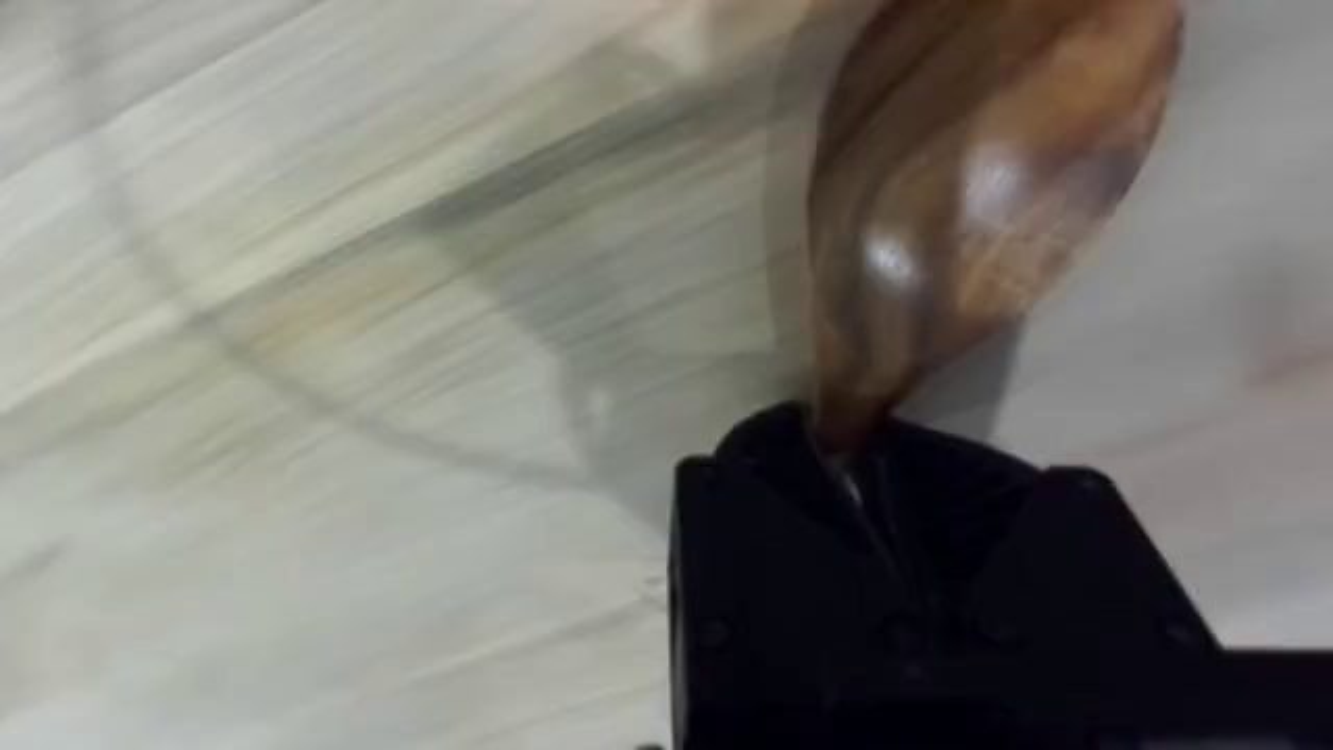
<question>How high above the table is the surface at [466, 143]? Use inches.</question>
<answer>0.0 inches</answer>
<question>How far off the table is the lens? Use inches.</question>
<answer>7.2 inches</answer>
